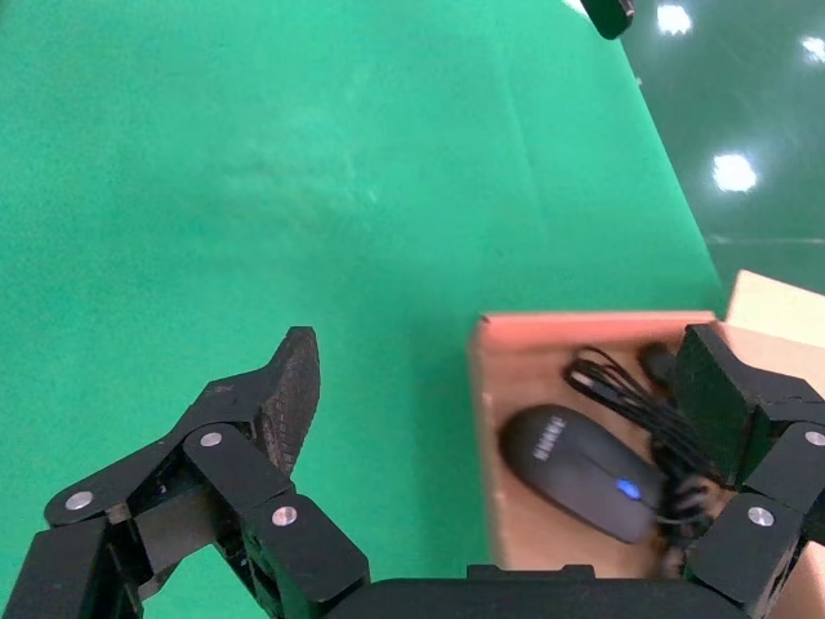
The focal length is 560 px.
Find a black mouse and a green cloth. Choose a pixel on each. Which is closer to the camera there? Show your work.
Black mouse: pixel (565, 457), depth ≈ 35.0 cm
Green cloth: pixel (360, 168), depth ≈ 48.4 cm
Depths: 35.0 < 48.4
Closer: black mouse
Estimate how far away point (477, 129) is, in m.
0.54
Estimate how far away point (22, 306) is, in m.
0.37
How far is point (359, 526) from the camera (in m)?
0.35
